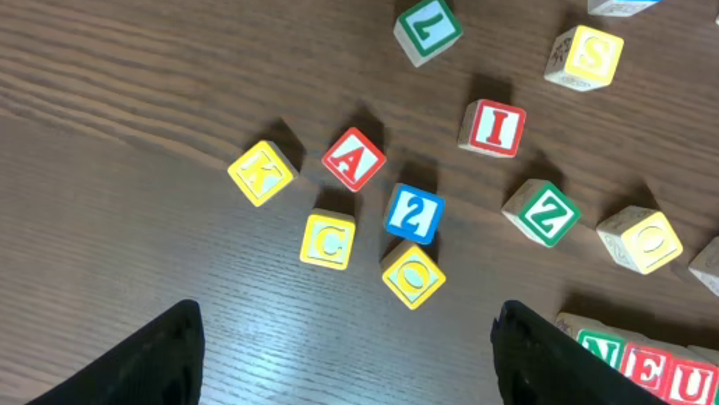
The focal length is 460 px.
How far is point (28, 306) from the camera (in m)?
0.311
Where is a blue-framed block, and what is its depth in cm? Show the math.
Pixel: (408, 231)
Opposite edges: (388, 205), (438, 223)
Apparent size = √((438 - 388)² + (223 - 205)²) = 53 px
Actual size ≈ 3.2 cm
Depth = focal length · actual size / apparent size = 460 · 3.2 / 53 = 27.8 cm
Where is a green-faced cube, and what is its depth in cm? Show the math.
Pixel: (427, 25)
Opposite edges: (413, 7), (441, 51)
Apparent size = √((441 - 413)² + (51 - 7)²) = 52 px
Actual size ≈ 3.2 cm
Depth = focal length · actual size / apparent size = 460 · 3.2 / 52 = 28.3 cm
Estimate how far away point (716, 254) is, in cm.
29.1
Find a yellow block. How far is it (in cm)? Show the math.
Pixel: (263, 172)
Opposite edges: (240, 189), (283, 155)
Apparent size = √((283 - 240)² + (189 - 155)²) = 55 px
Actual size ≈ 3.3 cm
Depth = focal length · actual size / apparent size = 460 · 3.3 / 55 = 27.6 cm
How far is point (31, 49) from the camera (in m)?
0.306
